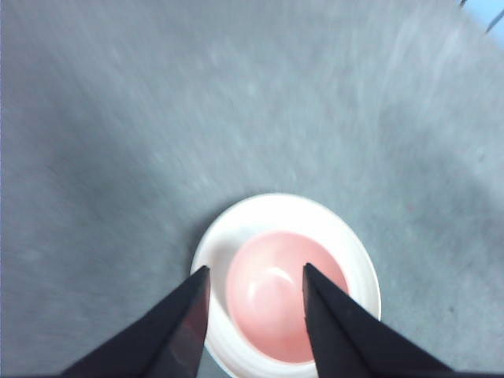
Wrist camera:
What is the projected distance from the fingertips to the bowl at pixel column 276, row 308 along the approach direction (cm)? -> 20.2
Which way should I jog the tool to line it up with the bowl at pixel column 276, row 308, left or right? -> right
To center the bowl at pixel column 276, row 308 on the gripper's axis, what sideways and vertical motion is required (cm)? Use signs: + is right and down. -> (1.8, 17.7)
